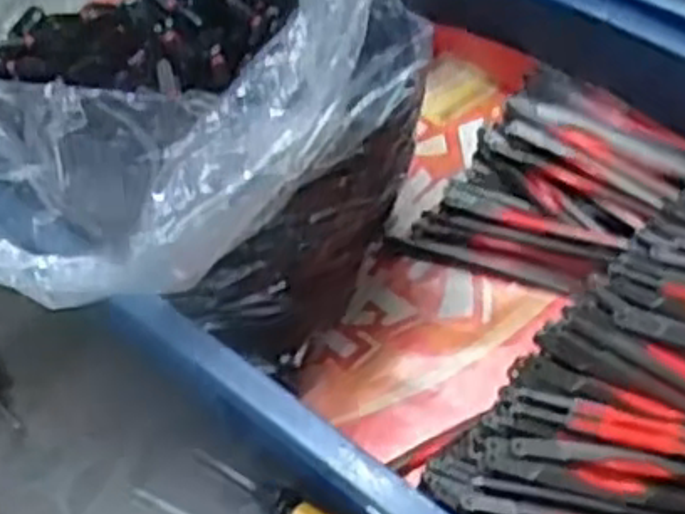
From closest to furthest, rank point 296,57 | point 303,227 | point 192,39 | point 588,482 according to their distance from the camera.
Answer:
point 588,482, point 296,57, point 303,227, point 192,39

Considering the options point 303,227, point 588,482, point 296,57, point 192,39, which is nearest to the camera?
point 588,482

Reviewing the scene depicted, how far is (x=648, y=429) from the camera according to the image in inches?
14.65

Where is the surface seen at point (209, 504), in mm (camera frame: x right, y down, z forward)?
(-58, 108, 444)

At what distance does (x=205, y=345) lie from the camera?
15.96 inches

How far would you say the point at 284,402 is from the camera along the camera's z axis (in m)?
0.386

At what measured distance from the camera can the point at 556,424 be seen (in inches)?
14.63

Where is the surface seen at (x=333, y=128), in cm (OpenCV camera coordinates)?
(-0.4, -5.2, 42.7)

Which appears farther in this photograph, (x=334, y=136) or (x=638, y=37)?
(x=638, y=37)

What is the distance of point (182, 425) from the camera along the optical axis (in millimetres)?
471

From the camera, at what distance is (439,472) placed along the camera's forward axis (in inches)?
14.47

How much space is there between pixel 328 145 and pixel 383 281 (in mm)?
115

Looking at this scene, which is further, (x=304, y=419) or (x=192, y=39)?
(x=192, y=39)

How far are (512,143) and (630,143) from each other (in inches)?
2.30

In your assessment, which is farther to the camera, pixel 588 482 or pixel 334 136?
pixel 334 136

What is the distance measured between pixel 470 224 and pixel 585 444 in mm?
188

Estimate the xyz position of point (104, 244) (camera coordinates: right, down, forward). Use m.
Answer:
(-0.101, -0.005, 0.440)

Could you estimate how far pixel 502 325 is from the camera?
1.620ft

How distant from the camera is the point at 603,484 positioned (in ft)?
1.181

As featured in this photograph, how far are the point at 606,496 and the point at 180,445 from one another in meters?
0.198

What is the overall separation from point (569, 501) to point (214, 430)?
6.94 inches

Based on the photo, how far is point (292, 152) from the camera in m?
0.407

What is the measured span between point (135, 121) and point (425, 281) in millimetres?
177
